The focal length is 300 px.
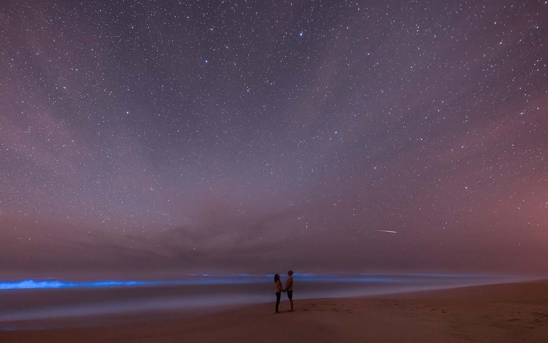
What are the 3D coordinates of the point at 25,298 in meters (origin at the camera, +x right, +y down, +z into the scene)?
(-22.18, 11.36, 26.48)

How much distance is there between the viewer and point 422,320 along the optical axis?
1048 centimetres

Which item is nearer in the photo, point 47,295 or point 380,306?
point 380,306

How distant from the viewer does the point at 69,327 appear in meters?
12.4

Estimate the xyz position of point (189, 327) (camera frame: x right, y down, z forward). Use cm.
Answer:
(-315, 582, 1109)

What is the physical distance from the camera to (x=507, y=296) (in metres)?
17.2

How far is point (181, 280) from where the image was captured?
7412 cm

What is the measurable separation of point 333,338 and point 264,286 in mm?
37297

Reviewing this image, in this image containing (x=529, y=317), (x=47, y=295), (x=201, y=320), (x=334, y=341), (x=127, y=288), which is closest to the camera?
(x=334, y=341)

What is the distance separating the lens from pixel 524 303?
13742mm

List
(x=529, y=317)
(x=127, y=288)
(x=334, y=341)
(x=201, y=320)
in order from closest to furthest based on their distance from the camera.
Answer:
(x=334, y=341) < (x=529, y=317) < (x=201, y=320) < (x=127, y=288)

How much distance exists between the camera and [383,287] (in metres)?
34.2

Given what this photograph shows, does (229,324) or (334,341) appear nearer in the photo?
(334,341)

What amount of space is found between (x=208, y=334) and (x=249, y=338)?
1.58 metres

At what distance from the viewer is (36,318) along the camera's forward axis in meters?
15.4

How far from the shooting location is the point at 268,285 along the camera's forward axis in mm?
46531

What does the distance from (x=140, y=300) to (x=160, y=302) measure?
3.25m

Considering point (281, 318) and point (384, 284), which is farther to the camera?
point (384, 284)

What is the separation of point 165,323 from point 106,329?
2167mm

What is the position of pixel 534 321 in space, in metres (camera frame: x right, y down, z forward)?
(8.52, 4.91, 9.70)

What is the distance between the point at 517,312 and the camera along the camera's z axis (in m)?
11.4

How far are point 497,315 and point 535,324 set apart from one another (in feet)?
6.33

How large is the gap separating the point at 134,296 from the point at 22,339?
1945cm
